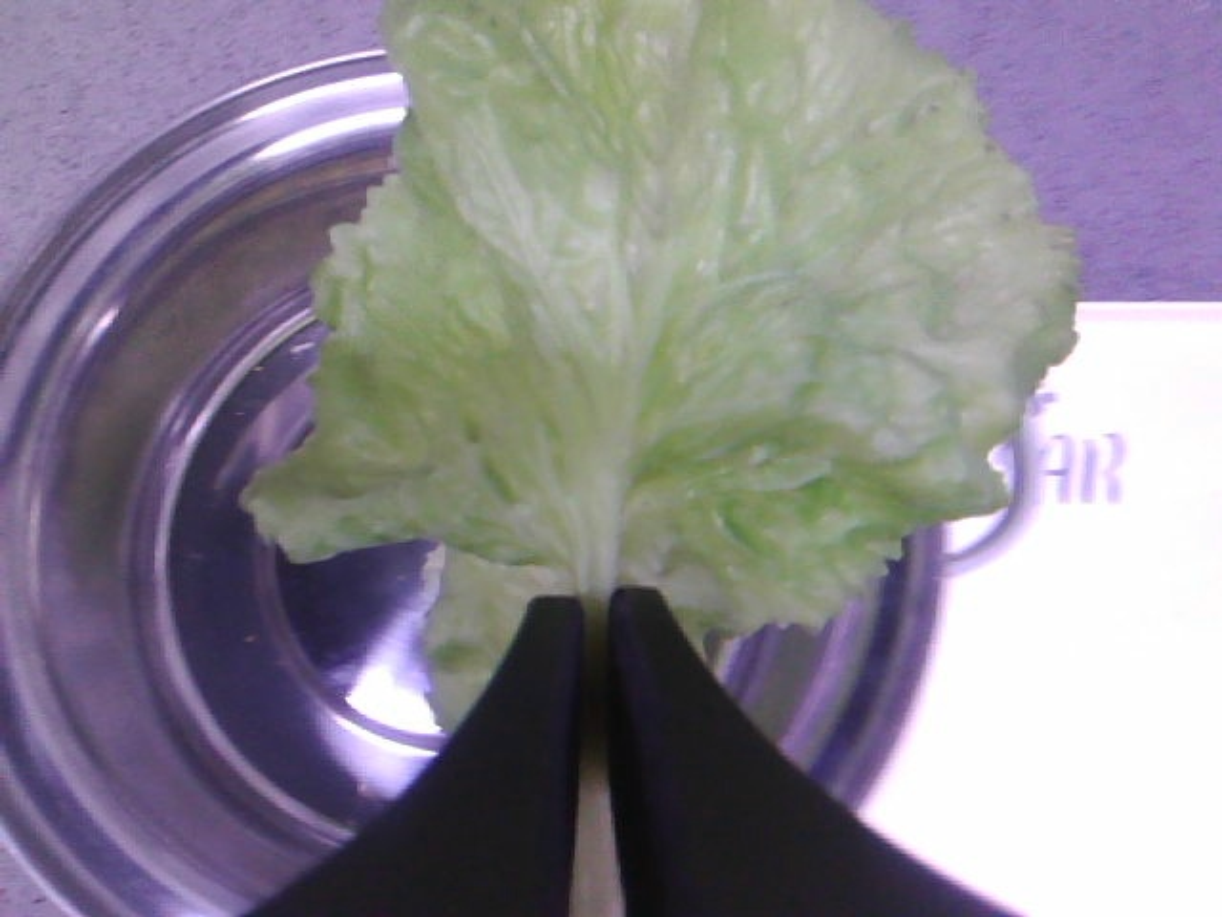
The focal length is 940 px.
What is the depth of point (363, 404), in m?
0.130
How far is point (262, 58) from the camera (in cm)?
40.2
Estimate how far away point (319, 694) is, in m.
0.278
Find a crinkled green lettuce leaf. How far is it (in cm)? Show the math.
Pixel: (669, 308)
Endpoints: (317, 363), (1056, 363)
Size in pixels = 1056 - 317 = 739 px
Physical size ~ 10.9 cm
Depth = focal length * physical size / size in pixels = 940 * 10.9 / 739 = 13.9 cm
